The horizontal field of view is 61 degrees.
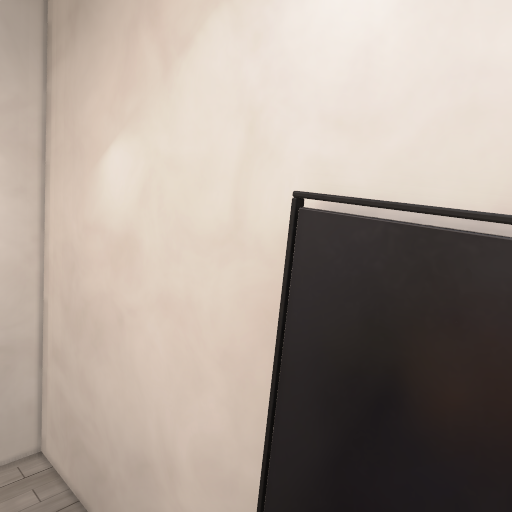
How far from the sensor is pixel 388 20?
2.946 ft

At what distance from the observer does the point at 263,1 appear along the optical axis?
44.50 inches

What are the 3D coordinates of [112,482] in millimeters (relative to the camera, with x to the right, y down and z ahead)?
(-628, 991, 1882)

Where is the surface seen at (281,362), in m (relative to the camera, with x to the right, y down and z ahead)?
(0.062, 0.259, 1.046)

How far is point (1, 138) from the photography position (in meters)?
2.032

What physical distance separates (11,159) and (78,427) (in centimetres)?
134.1

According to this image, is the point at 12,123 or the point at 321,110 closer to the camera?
the point at 321,110

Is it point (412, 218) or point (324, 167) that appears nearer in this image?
point (412, 218)

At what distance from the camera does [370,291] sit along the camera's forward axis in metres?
0.868

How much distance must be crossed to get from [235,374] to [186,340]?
0.246 metres

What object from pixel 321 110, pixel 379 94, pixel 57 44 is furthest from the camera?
pixel 57 44

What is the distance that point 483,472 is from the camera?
0.739 metres

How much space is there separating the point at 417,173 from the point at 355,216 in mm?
152

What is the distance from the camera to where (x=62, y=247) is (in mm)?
2107

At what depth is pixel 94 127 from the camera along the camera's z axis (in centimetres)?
181.1

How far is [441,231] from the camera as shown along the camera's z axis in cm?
76.5

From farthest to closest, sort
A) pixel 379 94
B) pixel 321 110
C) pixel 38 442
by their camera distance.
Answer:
pixel 38 442, pixel 321 110, pixel 379 94

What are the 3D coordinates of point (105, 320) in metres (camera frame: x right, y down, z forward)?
(-0.645, 0.276, 1.841)

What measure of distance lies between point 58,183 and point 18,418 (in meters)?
1.306

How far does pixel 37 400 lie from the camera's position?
2400 millimetres

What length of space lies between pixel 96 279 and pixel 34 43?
1.189m

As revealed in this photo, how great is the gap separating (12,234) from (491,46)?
84.86 inches

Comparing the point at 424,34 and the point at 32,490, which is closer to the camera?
the point at 424,34
